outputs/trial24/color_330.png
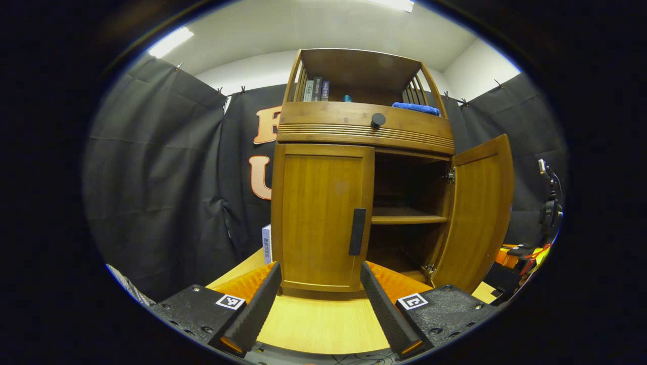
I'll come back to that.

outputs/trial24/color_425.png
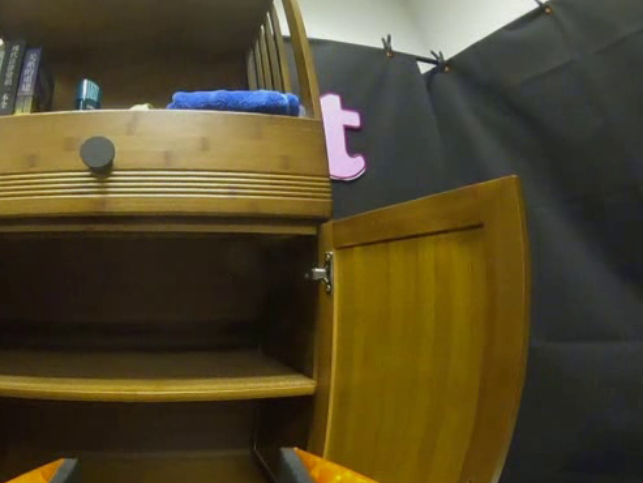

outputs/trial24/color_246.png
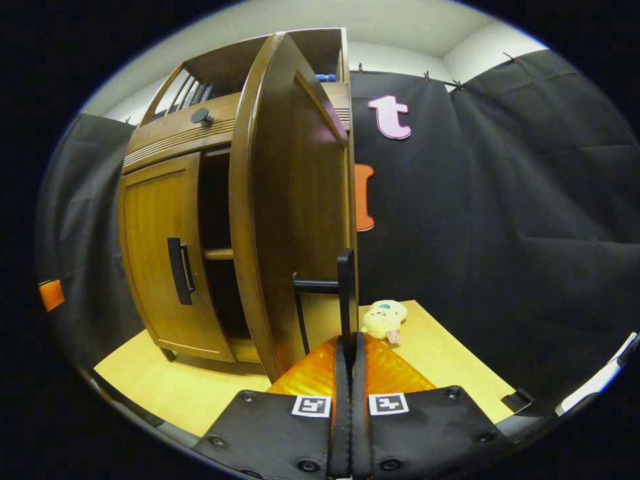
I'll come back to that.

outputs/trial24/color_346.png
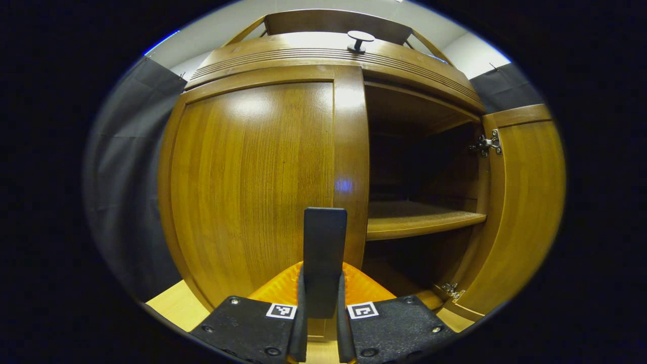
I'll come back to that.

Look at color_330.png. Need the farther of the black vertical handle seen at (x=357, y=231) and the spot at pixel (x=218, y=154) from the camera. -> The spot at pixel (x=218, y=154).
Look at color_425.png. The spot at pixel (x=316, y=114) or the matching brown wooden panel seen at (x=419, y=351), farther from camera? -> The spot at pixel (x=316, y=114).
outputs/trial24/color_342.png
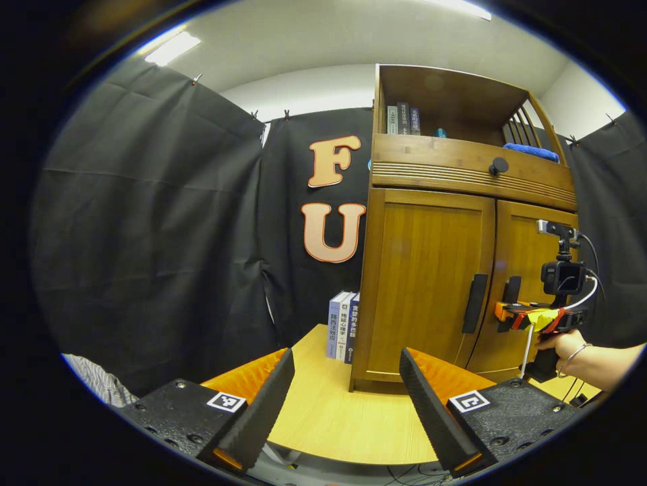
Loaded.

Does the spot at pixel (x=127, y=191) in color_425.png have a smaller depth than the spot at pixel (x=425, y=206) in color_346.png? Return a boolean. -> False
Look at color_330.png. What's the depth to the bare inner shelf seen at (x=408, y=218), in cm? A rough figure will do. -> About 44 centimeters.
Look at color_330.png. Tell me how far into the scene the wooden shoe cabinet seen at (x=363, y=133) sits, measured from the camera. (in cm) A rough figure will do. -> About 43 centimeters.
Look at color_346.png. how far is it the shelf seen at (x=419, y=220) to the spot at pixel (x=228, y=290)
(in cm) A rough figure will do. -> About 32 centimeters.
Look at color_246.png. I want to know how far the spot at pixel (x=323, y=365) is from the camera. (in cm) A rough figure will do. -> About 9 centimeters.
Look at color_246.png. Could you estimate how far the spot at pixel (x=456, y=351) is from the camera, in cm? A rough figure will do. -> About 47 centimeters.
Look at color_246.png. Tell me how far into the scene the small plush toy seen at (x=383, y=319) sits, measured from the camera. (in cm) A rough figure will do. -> About 66 centimeters.
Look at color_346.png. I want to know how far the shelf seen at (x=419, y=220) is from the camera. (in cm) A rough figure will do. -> About 22 centimeters.
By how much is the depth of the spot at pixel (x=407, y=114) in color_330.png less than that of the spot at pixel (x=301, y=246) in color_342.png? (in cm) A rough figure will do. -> 71 centimeters.
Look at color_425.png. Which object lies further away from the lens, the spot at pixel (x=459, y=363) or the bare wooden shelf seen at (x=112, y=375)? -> The bare wooden shelf seen at (x=112, y=375).
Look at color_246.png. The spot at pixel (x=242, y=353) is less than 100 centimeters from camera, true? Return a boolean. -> True
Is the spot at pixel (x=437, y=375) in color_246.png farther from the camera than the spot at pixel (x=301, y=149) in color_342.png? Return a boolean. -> False
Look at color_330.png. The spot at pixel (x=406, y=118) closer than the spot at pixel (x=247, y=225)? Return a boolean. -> True
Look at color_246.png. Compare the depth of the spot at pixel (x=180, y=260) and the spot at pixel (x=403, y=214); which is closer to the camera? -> The spot at pixel (x=180, y=260).
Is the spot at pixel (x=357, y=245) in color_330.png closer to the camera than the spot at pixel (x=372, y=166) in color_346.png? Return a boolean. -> True
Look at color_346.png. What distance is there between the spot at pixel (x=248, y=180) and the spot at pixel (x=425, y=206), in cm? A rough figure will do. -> About 42 centimeters.
